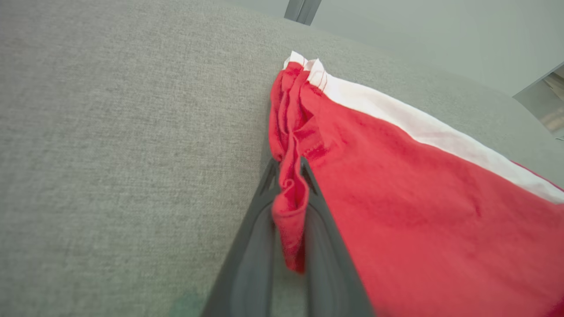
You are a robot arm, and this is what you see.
* **the garment located at column 396, row 193 camera range:** 5.2 inches
* **direct distance the surface at column 141, row 100–the garment located at column 396, row 193:** 6.5 inches
* **deeper of the surface at column 142, row 239 and the surface at column 438, row 201:** the surface at column 438, row 201
* **closest to lens, the surface at column 141, row 100 or the surface at column 486, row 110:** the surface at column 141, row 100
* **greater camera distance (the surface at column 380, row 74, the surface at column 155, row 31):** the surface at column 380, row 74
* **camera depth of the surface at column 120, row 204:** 3.7 inches
* **the surface at column 155, row 31 / the surface at column 438, row 201 distance:** 9.3 inches
